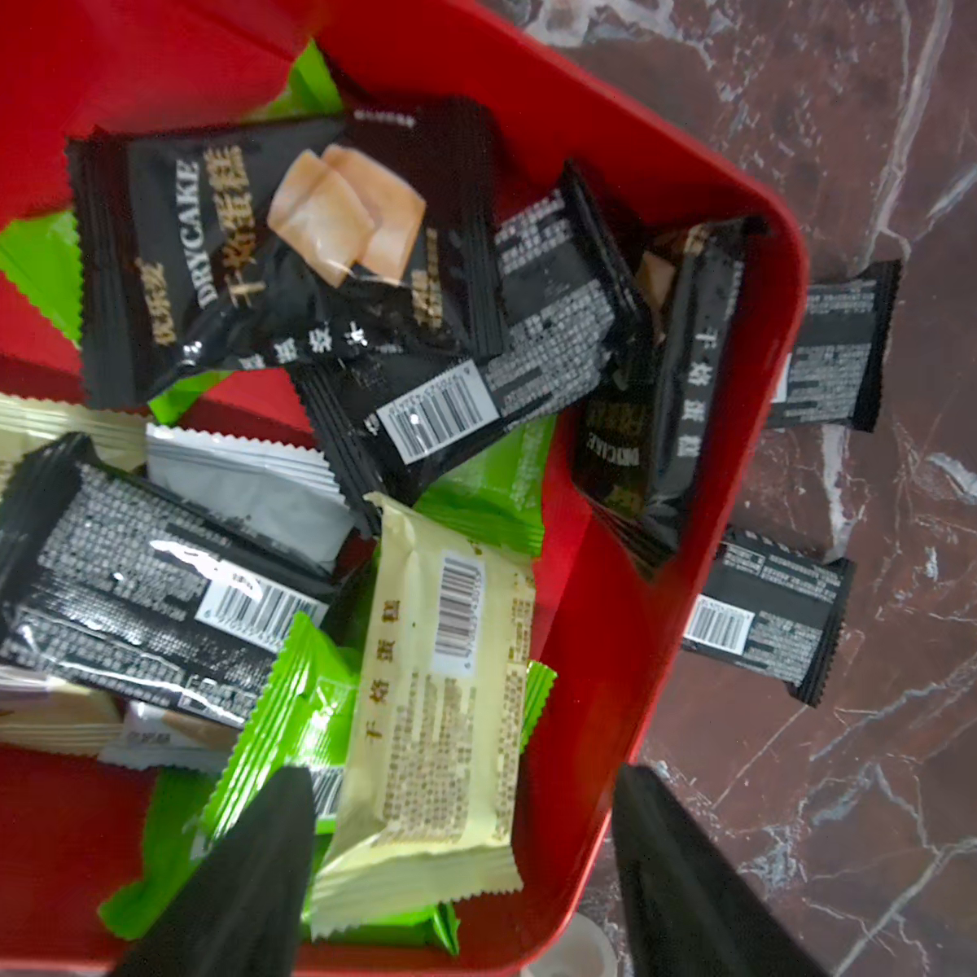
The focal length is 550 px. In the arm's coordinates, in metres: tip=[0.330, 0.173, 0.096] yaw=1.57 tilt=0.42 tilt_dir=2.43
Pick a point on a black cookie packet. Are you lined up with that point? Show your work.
Black cookie packet: pixel (764, 622)
Where the gripper would land: (429, 707)
Error right in the image ≈ 0.131 m
Error up in the image ≈ -0.011 m, ignoring height (the point only appears above the landing spot because of the viewpoint)
Image right, in the arm's axes = (cos(yaw), sin(yaw)) = (cos(1.57), sin(1.57)) = (0.001, 1.000)
Image up, in the arm's axes = (-sin(yaw), cos(yaw)) = (-1.000, 0.001)
Move = error right × image right + error up × image up = 0.131 × (0.001, 1.000) + (-0.011) × (-1.000, 0.001) = (0.011, 0.131) m
Goal = tip + move = (0.330, 0.173) + (0.011, 0.131) = (0.341, 0.304) m
Length of the move = √(0.011² + 0.131²) = 0.131 m
Lined up (within 0.02 m)? 0.131 ≥ 0.02, so no
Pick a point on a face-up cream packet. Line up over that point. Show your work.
Face-up cream packet: pixel (422, 836)
Where the gripper would land: (429, 707)
Error right in the image ≈ -0.003 m
Error up in the image ≈ -0.025 m
Image right, in the arm's axes = (cos(yaw), sin(yaw)) = (cos(1.57), sin(1.57)) = (0.001, 1.000)
Image up, in the arm's axes = (-sin(yaw), cos(yaw)) = (-1.000, 0.001)
Move = error right × image right + error up × image up = -0.003 × (0.001, 1.000) + (-0.025) × (-1.000, 0.001) = (0.025, -0.003) m
Goal = tip + move = (0.330, 0.173) + (0.025, -0.003) = (0.355, 0.170) m
Length of the move = √(0.025² + (-0.003)²) = 0.025 m
Lined up before the move (within 0.02 m)? 0.025 ≥ 0.02, so no
